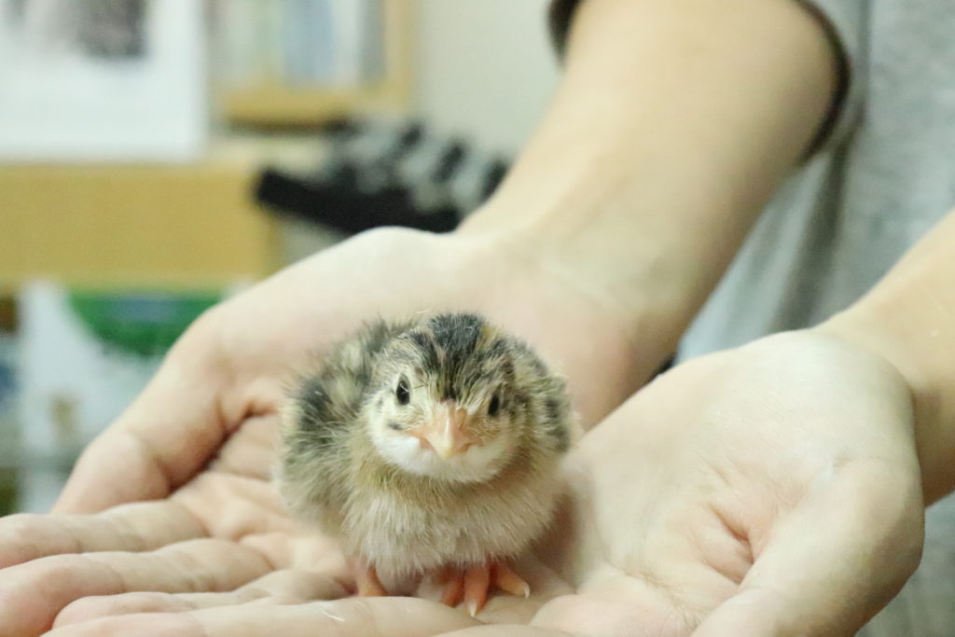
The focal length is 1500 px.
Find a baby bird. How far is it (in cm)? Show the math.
Pixel: (429, 453)
Edge pixels: (288, 402), (555, 500)
Size in pixels = √((555 − 288)² + (500 − 402)²) = 284 px
True size ≈ 4.7 cm
Distance = focal length × true size ÷ size in pixels = 1500 × 4.7 ÷ 284 = 24.8 cm
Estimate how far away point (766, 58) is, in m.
0.32
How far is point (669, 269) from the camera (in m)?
0.31
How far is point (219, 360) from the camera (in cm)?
28.4
